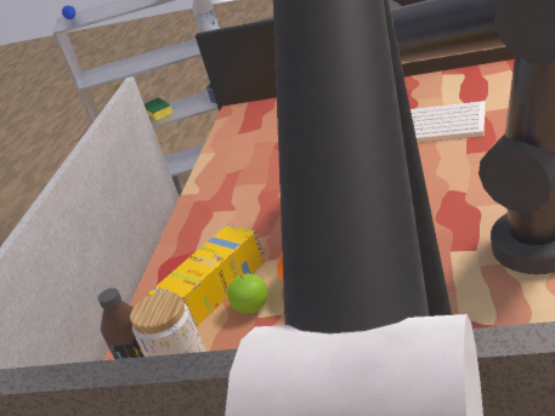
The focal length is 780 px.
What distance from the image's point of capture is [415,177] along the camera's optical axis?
22.24 inches

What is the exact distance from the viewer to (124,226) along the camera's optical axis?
183.5cm

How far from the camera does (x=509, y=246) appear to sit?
116.5 cm

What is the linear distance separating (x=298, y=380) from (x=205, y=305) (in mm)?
1009

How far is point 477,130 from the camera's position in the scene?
1525 millimetres

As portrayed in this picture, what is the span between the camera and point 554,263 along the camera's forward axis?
1.13m

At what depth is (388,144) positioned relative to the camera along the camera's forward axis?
32.8 cm

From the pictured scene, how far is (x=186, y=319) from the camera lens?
3.483 feet

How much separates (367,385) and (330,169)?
96 mm

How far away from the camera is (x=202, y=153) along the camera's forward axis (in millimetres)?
1777

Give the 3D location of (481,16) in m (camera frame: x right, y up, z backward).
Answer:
(0.267, 0.252, -1.012)

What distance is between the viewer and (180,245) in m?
1.47

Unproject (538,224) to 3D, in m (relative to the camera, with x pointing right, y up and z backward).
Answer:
(0.385, -0.025, -1.131)

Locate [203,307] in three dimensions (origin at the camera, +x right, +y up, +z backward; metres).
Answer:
(-0.119, -0.160, -1.256)
